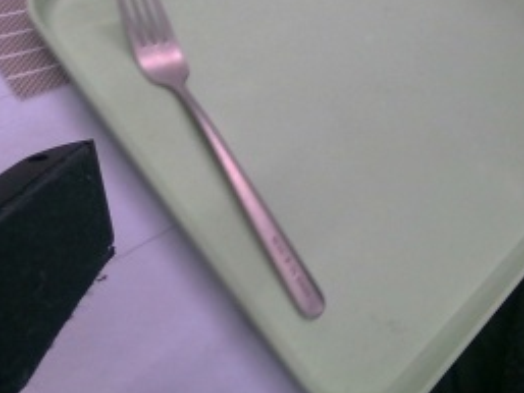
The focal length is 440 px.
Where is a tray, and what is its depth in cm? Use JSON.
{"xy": [400, 80], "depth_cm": 27.3}
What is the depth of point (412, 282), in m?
0.208
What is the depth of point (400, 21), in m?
0.300
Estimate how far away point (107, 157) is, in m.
0.197
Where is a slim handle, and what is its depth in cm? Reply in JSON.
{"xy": [296, 277], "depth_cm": 19.1}
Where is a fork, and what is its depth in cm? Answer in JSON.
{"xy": [162, 62], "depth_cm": 22.5}
